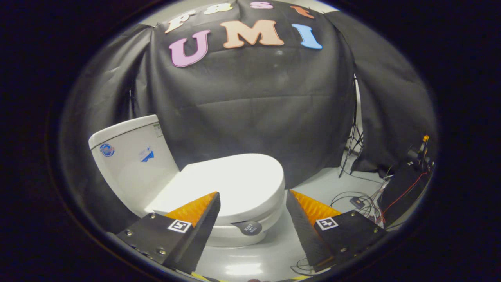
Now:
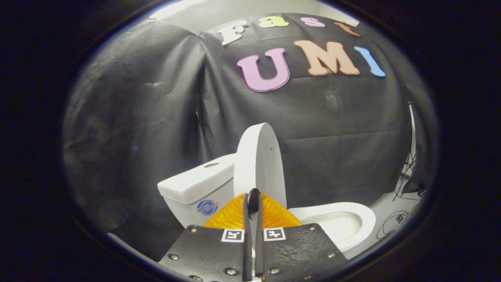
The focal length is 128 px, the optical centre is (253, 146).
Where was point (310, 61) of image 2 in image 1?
[229, 36]
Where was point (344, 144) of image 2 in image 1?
[255, 107]
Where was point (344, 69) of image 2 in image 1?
[265, 41]
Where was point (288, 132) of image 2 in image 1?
[200, 98]
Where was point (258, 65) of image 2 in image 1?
[184, 46]
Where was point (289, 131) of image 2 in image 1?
[201, 97]
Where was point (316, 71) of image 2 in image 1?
[231, 44]
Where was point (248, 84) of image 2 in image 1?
[173, 62]
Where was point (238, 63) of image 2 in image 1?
[169, 46]
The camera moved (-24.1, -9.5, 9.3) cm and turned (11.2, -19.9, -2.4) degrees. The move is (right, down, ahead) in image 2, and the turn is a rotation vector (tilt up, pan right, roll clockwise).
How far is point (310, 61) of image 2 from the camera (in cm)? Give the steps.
In image 1: (229, 36)
Lens distortion: too large to triangulate
Estimated depth ≈ 52.6 cm
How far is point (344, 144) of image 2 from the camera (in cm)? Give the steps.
In image 1: (255, 107)
Lens distortion: too large to triangulate
Estimated depth ≈ 57.1 cm
